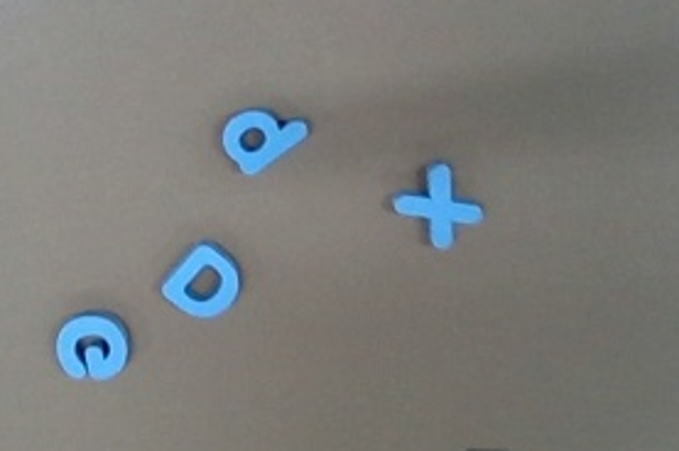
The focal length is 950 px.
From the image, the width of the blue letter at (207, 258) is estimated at 3.3 cm.
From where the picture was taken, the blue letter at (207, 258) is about 42.2 cm away.
